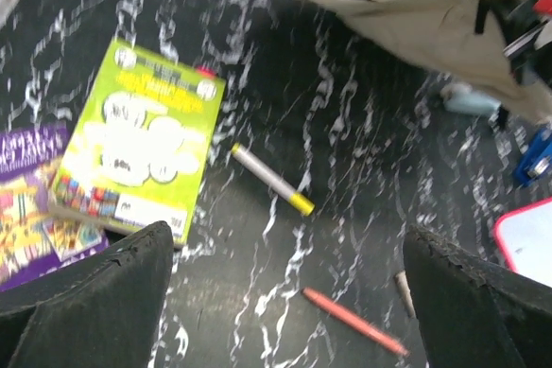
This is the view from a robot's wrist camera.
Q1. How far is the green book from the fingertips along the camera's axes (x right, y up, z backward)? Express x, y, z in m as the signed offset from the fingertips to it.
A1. [-0.160, 0.026, -0.252]

